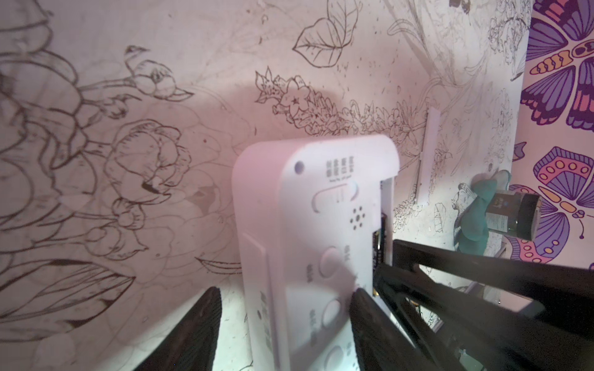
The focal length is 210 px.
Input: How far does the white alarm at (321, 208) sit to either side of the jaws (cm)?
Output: right: 1.3
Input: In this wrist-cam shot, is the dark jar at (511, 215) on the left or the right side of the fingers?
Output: right
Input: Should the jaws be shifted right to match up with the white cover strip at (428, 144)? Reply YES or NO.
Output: YES
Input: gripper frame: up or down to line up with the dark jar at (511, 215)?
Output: down
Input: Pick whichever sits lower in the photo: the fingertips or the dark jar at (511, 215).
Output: the fingertips
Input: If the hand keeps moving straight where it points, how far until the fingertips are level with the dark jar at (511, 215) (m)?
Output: 0.200
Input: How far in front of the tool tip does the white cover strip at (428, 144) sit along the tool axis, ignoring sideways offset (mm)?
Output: 150
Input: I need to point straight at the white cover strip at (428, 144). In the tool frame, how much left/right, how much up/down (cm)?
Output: right: 15.0 / up: 2.3
